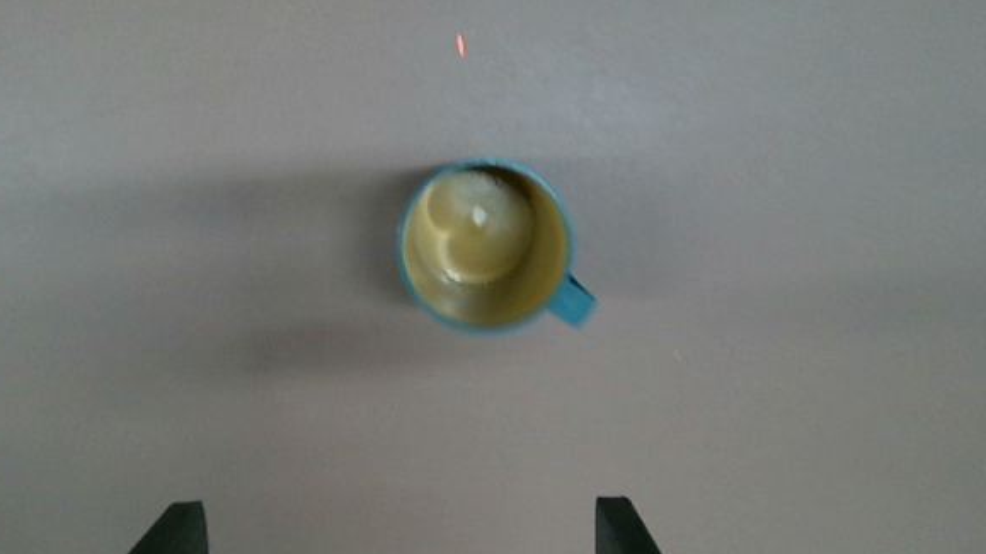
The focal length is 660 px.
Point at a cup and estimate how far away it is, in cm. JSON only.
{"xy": [484, 241], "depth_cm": 39.3}
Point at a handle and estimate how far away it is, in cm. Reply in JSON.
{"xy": [571, 302], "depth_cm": 34.2}
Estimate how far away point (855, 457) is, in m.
0.419
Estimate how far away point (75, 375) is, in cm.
41.1
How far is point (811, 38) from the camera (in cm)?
37.4
